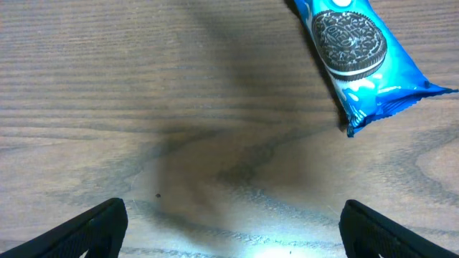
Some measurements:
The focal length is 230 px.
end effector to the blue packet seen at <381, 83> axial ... 6 centimeters
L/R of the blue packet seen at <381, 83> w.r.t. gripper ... right
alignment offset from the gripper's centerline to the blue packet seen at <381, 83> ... right: 8 centimeters, then up: 4 centimeters
